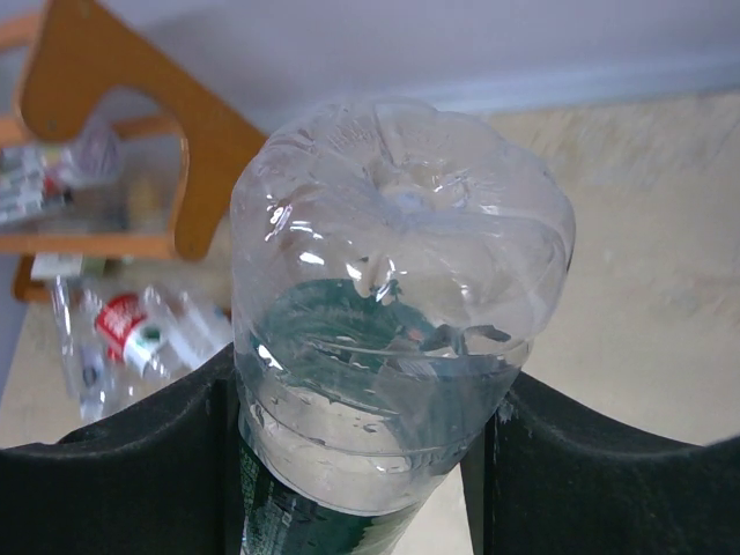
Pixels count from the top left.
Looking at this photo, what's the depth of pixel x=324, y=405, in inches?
3.7
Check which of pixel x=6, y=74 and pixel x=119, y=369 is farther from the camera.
pixel x=119, y=369
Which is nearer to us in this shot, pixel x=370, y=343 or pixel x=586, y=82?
pixel x=370, y=343
